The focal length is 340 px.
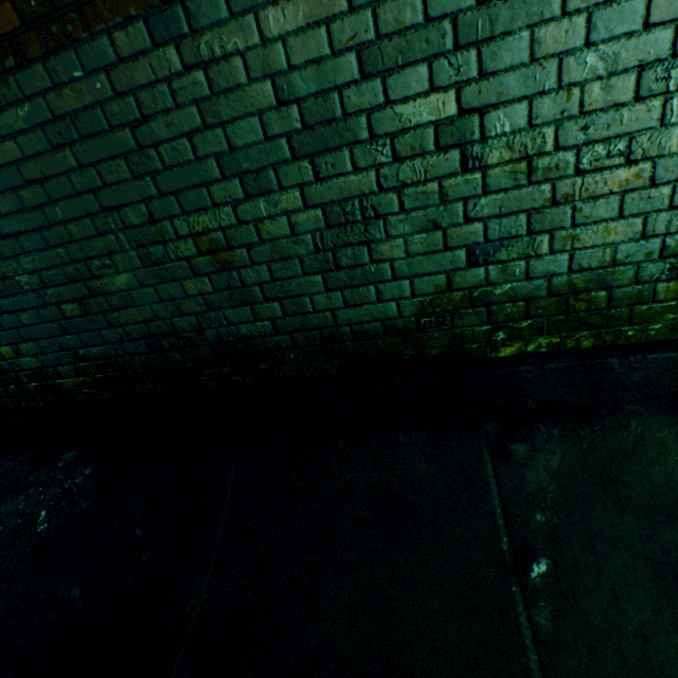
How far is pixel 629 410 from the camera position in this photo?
1451 millimetres

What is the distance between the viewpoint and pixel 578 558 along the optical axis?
1211 mm

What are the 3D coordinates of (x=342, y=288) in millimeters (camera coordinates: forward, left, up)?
(1565, -17, 232)

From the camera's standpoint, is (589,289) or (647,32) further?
(589,289)

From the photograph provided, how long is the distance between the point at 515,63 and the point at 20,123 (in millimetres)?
1945

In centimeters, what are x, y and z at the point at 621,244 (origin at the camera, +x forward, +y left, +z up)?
(131, -109, 37)

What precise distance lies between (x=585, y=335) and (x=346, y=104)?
1.37 metres

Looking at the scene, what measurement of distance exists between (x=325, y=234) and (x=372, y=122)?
1.46 ft

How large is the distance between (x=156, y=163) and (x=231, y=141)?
1.17ft

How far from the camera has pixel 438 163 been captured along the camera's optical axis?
4.18ft

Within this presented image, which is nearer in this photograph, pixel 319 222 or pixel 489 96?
pixel 489 96

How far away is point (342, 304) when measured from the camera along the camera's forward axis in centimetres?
160

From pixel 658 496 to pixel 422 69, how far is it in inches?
69.2

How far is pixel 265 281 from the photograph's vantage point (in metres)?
1.61

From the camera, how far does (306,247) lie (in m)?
1.50

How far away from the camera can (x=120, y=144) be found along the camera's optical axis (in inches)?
55.6

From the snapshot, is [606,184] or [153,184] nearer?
[606,184]

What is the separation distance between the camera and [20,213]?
1.63 m

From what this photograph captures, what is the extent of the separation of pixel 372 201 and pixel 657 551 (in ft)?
5.32

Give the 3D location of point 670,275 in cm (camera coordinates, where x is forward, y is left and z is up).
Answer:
(133, -130, 25)

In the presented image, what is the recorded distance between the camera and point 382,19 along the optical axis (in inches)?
43.4
